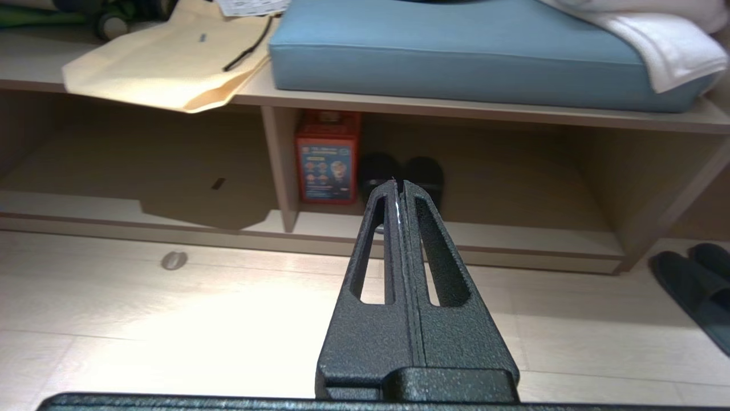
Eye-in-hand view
### Let me know the depth of pixel (5, 180).
37.6 inches.

### Let me know the depth of pixel (652, 238).
31.5 inches.

### Let me know the depth of pixel (690, 354).
30.4 inches.

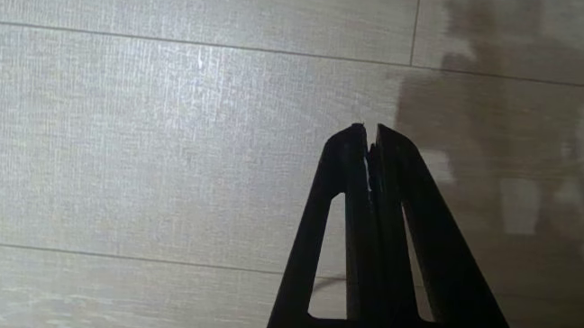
### Let me know the depth of pixel (581, 186).
19.9 inches.

### Let me know the depth of pixel (543, 108).
19.4 inches.

### Let me know the depth of pixel (169, 244).
20.8 inches.

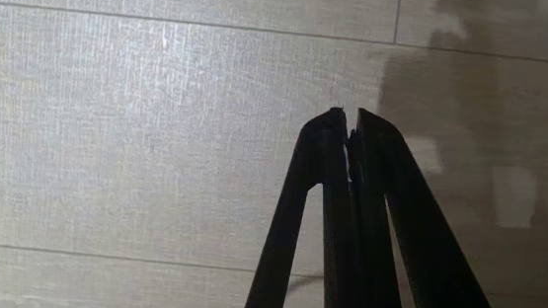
### Let me know the depth of pixel (547, 17).
19.1 inches.

### Let me know the depth of pixel (515, 98).
19.6 inches.

### Let me know the depth of pixel (462, 107).
19.7 inches.

